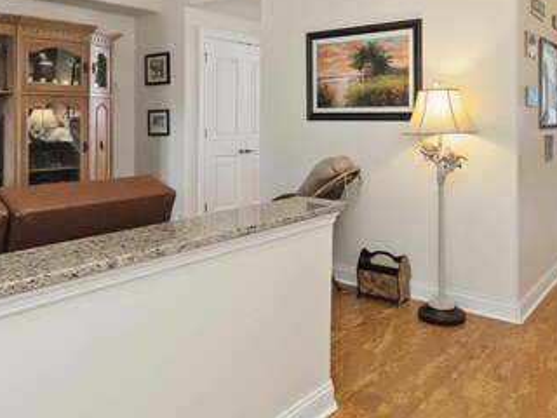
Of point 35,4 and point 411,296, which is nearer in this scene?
point 411,296

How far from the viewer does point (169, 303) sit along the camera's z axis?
5.24 ft

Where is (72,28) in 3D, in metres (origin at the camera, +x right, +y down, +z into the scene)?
(-1.78, -1.57, 4.48)

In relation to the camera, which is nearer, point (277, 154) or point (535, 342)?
point (535, 342)

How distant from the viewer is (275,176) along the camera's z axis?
4.50m

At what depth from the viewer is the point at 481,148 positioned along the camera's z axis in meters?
3.38

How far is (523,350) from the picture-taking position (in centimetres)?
292

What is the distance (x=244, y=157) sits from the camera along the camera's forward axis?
19.4ft

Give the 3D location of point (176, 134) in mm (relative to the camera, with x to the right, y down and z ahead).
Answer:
(-1022, -761, 5318)

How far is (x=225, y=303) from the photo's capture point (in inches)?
70.2

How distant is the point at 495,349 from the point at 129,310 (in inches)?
86.5

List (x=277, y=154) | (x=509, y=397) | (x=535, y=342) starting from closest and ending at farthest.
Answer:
1. (x=509, y=397)
2. (x=535, y=342)
3. (x=277, y=154)

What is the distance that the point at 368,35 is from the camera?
12.3 feet

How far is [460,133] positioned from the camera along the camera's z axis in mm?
3245

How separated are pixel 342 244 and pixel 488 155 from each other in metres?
1.30

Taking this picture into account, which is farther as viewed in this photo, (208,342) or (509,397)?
(509,397)

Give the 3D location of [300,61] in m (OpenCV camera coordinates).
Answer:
(0.18, -1.19, 4.17)

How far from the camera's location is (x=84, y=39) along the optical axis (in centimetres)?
460

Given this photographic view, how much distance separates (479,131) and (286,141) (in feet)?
5.23

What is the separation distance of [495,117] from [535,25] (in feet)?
2.55

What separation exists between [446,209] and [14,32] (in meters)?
3.63

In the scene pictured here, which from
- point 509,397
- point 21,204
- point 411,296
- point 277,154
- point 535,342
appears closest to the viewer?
point 21,204

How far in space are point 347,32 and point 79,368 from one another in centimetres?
316
